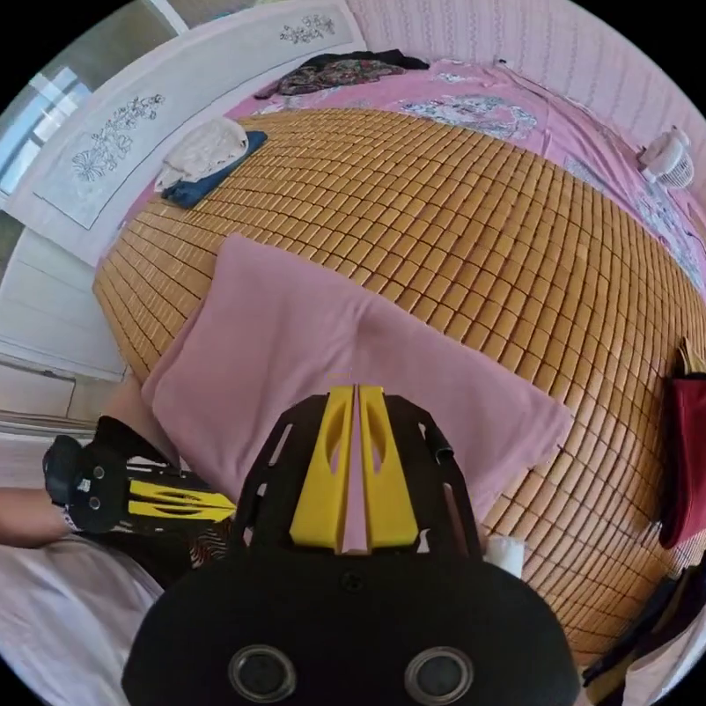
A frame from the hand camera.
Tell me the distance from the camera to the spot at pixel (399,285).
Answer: I'd say 31.8 centimetres.
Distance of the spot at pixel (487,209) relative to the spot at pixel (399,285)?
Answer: roughly 21.3 centimetres
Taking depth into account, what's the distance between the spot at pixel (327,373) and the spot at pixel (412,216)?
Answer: Roughly 27.4 centimetres in a straight line.
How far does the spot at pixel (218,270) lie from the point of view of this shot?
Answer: About 35.7 centimetres from the camera.
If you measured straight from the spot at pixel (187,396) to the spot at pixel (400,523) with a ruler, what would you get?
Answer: Around 38.4 centimetres, point to point.
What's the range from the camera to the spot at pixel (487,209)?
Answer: 33.2 centimetres or so.
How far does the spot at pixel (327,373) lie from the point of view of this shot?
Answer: Maybe 29.3 centimetres.
